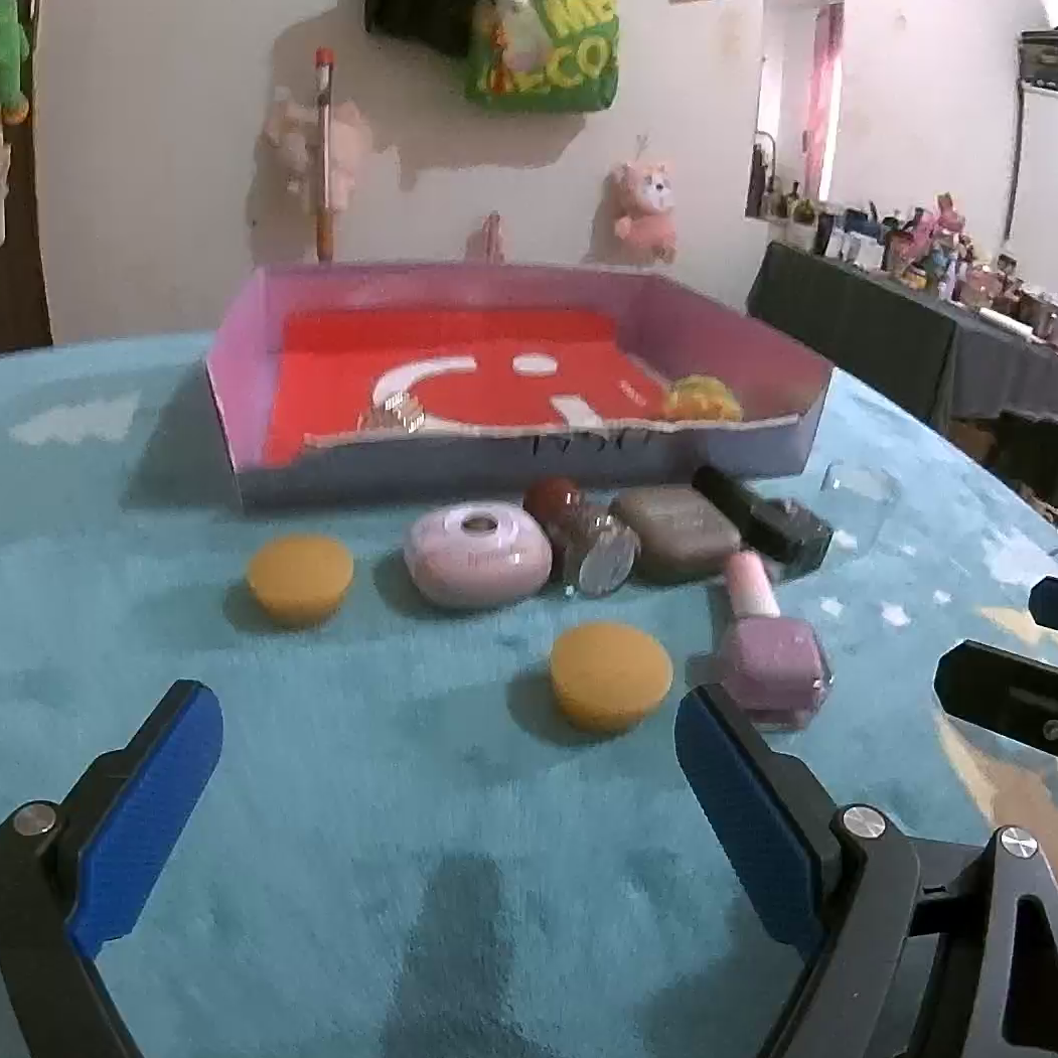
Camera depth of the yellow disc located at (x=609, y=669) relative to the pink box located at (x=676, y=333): closer.
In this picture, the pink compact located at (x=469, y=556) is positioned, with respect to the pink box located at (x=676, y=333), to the left.
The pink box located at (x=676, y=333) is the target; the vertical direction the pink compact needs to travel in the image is up.
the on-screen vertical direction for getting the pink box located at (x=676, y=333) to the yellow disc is down
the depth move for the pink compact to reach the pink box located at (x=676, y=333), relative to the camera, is farther
